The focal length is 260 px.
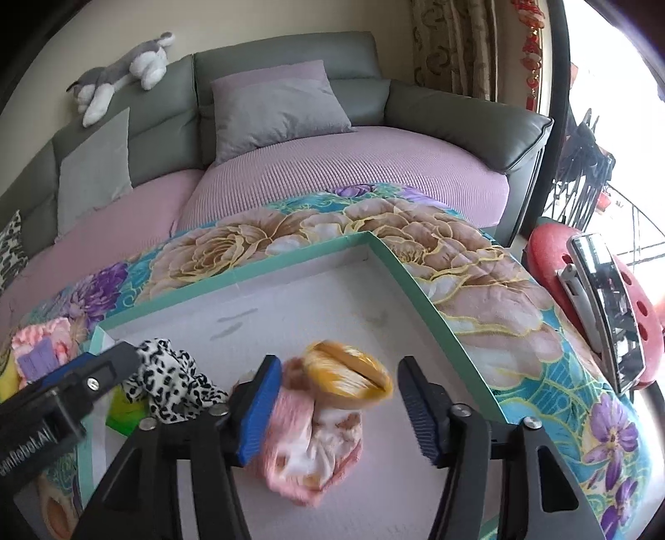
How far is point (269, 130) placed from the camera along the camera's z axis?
23.04 inches

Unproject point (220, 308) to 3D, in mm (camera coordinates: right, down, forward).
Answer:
(-102, 13, 208)

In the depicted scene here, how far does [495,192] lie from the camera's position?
521mm

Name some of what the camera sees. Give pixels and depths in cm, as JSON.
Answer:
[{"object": "scrunchie", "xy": [175, 384], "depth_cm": 11.8}, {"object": "round gold packet", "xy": [348, 376], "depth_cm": 11.2}]

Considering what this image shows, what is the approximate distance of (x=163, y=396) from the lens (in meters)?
0.112

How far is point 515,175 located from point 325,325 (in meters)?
0.703

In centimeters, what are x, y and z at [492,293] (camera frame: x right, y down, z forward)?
(12.9, 0.0, 18.5)

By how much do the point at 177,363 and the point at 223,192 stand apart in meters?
0.401

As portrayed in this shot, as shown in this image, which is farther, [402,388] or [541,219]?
[541,219]

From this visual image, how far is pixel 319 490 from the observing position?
0.097m

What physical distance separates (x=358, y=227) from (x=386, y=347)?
0.522ft

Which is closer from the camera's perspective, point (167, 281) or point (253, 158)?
point (167, 281)

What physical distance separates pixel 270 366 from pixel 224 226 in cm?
28.2

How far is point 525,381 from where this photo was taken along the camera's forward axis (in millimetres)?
130

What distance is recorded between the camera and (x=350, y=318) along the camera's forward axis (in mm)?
189

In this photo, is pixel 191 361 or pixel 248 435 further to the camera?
pixel 191 361

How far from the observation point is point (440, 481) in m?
0.107

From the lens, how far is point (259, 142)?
1.956 ft
